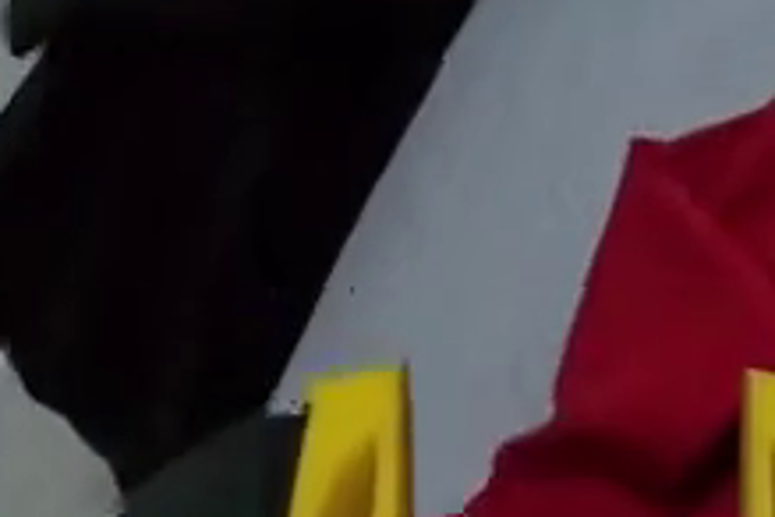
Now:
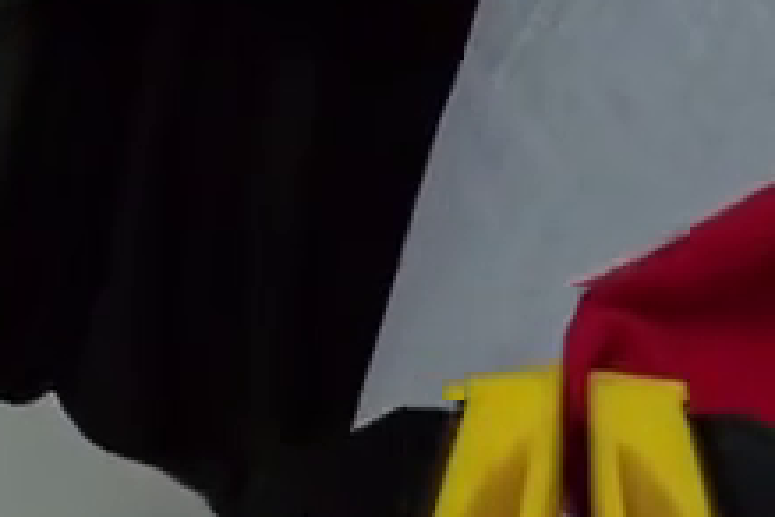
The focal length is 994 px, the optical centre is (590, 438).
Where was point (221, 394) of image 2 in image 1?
[145, 378]
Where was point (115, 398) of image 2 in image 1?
[56, 361]
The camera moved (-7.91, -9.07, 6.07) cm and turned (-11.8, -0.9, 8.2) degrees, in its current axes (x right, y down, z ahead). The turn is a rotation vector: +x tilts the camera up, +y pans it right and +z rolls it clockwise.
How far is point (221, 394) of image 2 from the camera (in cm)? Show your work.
Match in image 1: (145, 378)
Lens distortion: too large to triangulate
Estimated depth: about 49.3 cm
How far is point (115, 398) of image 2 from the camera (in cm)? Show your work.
Match in image 1: (56, 361)
Lens distortion: too large to triangulate
Estimated depth: about 47.0 cm
